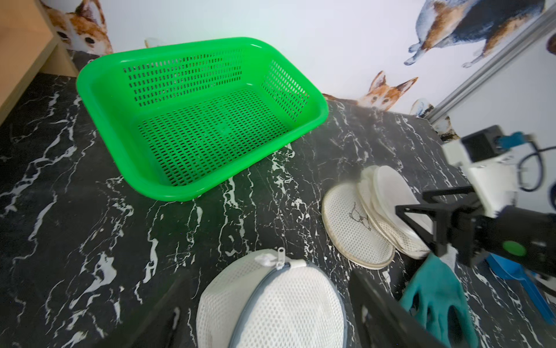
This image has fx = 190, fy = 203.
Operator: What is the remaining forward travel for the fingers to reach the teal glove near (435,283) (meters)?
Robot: Around 0.169m forward.
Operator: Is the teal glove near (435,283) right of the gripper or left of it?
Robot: From what I can see, right.
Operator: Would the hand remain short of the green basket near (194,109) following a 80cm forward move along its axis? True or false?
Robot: false
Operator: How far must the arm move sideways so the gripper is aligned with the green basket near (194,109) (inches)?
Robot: Close to 6.6in to the left.
